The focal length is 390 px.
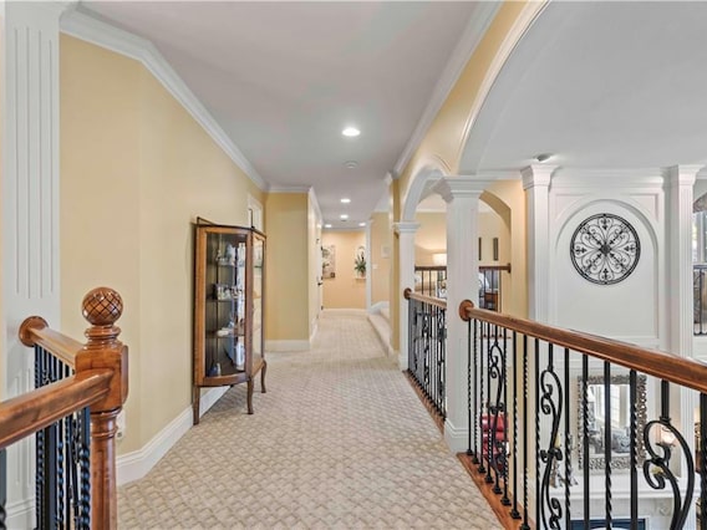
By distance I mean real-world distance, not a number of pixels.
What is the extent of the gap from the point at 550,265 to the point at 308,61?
12.8ft

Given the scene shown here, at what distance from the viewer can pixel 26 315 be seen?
64.0 inches

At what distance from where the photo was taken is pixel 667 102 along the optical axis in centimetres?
287

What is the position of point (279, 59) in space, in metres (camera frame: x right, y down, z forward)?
(-0.44, -1.23, 2.35)

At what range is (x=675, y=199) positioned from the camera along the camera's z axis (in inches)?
194

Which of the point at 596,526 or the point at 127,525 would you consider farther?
the point at 596,526

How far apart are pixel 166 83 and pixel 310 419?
2568 mm

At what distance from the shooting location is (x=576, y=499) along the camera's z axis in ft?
15.2

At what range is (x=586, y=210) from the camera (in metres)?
5.00

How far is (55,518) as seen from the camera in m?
1.02

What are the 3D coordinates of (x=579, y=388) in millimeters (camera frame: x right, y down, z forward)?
(2945, 1616, 5168)

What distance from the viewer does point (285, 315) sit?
582 centimetres

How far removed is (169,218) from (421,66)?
1.88 meters

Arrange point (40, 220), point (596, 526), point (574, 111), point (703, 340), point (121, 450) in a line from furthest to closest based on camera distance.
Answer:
point (703, 340), point (596, 526), point (574, 111), point (121, 450), point (40, 220)

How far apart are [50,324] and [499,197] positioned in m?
4.65

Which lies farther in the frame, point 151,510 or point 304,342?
point 304,342

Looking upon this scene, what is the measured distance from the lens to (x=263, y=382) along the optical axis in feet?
12.1

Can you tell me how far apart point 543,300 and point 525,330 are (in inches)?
138

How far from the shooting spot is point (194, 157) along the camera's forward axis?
3.05 m

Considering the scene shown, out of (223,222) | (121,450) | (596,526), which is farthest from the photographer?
(596,526)

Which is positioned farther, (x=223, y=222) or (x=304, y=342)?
(x=304, y=342)

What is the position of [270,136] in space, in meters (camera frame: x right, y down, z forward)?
(-0.79, -1.23, 3.76)

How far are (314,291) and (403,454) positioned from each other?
16.2 feet
